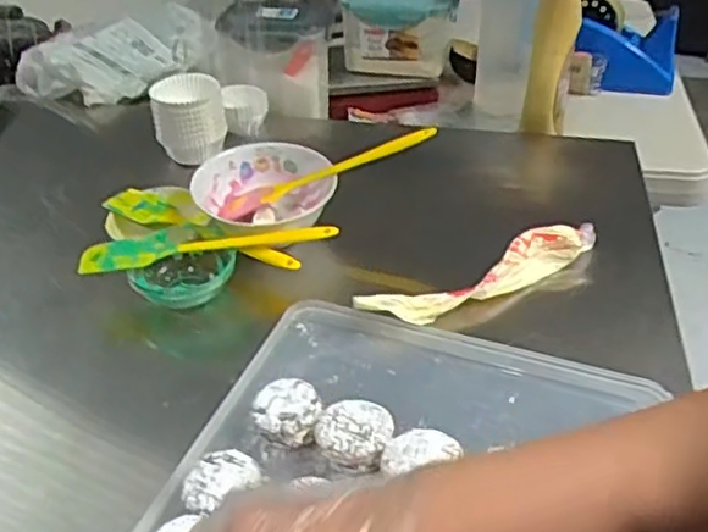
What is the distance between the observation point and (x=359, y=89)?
38.79 inches

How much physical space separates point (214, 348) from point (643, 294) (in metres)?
0.367

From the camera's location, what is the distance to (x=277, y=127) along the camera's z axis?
2.962 ft

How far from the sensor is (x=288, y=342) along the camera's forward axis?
59.6cm

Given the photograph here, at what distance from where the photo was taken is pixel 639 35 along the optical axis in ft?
3.334

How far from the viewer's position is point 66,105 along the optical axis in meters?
0.942

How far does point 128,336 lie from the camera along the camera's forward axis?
634mm

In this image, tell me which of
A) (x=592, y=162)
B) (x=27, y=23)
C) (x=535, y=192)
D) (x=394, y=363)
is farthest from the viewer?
(x=27, y=23)

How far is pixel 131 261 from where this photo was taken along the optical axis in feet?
2.021

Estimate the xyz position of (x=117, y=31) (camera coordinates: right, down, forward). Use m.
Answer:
(-0.315, -0.314, 1.011)

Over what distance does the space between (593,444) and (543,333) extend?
0.316 meters

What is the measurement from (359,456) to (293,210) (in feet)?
1.031

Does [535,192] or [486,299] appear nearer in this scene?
[486,299]

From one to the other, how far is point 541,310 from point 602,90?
1.671 feet

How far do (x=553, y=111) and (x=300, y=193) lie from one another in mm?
307

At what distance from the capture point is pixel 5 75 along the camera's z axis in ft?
3.443

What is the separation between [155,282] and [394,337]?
0.212 m

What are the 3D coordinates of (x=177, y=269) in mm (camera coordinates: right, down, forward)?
(-154, 3, 661)

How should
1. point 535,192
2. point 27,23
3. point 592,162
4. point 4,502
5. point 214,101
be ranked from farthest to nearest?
point 27,23 > point 535,192 > point 592,162 > point 214,101 > point 4,502

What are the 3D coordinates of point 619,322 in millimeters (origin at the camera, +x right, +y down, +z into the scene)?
(220, 47, 628)

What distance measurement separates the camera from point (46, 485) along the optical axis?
49.9cm

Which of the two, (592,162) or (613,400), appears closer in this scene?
(613,400)

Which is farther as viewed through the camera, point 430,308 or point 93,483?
point 430,308
